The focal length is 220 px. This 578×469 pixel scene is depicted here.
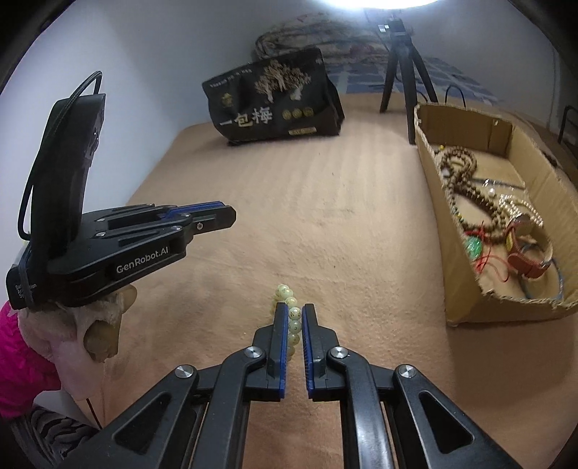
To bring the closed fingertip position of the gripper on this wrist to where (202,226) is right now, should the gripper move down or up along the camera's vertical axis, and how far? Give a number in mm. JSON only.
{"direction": "up", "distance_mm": 54}

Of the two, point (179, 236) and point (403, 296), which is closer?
point (179, 236)

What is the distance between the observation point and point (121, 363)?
190 mm

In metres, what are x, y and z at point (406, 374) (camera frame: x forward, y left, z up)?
(0.059, -0.039, -0.042)

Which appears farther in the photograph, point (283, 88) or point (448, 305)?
point (283, 88)

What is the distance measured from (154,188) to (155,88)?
34.8cm

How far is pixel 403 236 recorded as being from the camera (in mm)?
182

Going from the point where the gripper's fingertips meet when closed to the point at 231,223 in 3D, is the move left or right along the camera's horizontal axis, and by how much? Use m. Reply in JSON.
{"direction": "left", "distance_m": 0.050}

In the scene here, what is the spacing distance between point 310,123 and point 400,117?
172 millimetres

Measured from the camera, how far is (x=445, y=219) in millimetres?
136

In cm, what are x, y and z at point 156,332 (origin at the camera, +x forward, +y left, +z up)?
(20.2, 14.9, -9.1)

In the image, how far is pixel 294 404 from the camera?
13.2cm

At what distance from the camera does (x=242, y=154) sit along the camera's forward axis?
360 millimetres

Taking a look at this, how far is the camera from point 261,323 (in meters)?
0.18

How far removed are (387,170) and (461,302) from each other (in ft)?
0.61

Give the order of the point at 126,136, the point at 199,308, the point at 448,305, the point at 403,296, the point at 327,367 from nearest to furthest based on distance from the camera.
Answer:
the point at 327,367 → the point at 448,305 → the point at 403,296 → the point at 199,308 → the point at 126,136

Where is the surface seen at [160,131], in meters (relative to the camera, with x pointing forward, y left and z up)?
(0.492, 0.377, 0.344)

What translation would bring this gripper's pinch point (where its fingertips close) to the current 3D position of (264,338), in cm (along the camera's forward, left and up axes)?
(-4.1, 1.2, 0.0)

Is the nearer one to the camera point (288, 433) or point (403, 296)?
point (288, 433)

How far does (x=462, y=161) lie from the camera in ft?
0.64

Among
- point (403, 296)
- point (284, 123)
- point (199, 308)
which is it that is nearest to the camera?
point (403, 296)

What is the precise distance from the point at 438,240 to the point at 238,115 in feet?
1.22

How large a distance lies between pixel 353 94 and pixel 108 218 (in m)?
0.53

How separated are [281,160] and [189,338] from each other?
0.26 metres

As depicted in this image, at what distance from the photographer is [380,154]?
0.850ft

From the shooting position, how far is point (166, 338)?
19.4 centimetres

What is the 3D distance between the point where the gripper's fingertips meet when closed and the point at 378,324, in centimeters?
6.9
